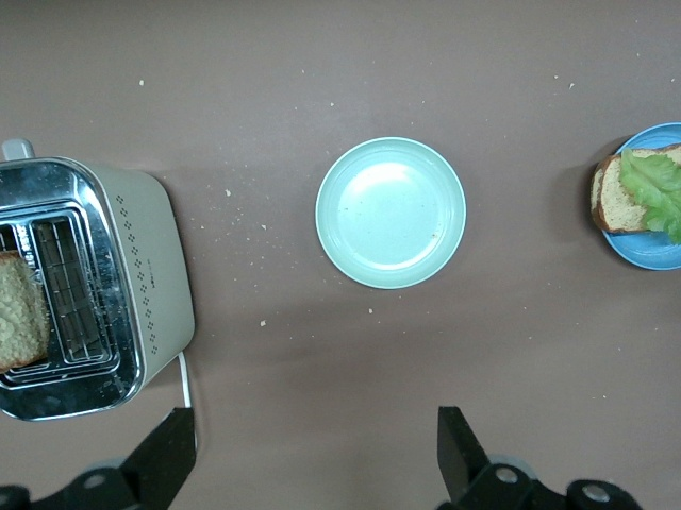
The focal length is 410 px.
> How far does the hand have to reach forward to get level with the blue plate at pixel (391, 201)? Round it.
41 centimetres
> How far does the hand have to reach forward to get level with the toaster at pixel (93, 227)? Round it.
22 centimetres
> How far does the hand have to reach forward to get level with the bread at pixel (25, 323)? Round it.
22 centimetres
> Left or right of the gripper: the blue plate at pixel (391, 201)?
right
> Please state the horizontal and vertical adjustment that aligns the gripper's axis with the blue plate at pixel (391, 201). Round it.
right: 7 centimetres, up: 11 centimetres
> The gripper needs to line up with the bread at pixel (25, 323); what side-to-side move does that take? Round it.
left: 29 centimetres
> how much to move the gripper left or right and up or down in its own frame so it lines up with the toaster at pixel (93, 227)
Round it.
left: 22 centimetres, up: 7 centimetres
